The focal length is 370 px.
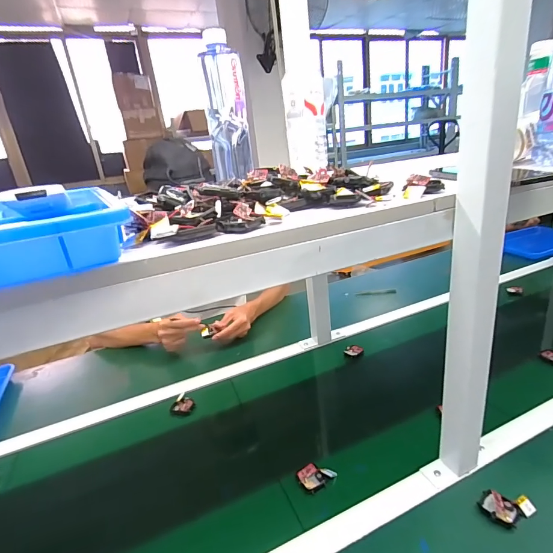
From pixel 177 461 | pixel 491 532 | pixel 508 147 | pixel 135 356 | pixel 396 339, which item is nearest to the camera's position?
pixel 508 147

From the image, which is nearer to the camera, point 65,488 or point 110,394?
point 65,488

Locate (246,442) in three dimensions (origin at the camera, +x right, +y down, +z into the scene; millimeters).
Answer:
(-93, 525, 1158)

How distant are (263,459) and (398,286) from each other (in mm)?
687

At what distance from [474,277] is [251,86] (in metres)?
2.43

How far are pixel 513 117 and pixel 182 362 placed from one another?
89.2 centimetres

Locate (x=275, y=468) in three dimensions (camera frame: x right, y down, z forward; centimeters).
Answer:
(-0.2, 59.7, 113.3)

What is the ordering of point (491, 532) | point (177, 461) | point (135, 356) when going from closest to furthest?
point (491, 532) < point (177, 461) < point (135, 356)

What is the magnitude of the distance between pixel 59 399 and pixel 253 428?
0.55 m

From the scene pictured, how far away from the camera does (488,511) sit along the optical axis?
0.46 meters

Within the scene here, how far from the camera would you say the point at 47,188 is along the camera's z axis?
0.35 metres

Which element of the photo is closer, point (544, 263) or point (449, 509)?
point (449, 509)

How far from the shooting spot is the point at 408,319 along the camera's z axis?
82.3cm

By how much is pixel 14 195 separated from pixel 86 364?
0.74m

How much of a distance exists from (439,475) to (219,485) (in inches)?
32.54

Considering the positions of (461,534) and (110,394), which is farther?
(110,394)

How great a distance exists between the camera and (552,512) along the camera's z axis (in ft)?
1.47

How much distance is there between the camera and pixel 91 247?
0.29 m

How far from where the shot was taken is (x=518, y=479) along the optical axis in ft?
1.63

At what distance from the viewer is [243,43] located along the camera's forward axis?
2.37m

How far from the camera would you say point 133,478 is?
28.52 inches

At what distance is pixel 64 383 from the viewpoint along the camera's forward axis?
926 millimetres

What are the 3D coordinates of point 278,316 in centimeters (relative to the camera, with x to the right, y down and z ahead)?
(1.0, 12.3, 113.1)
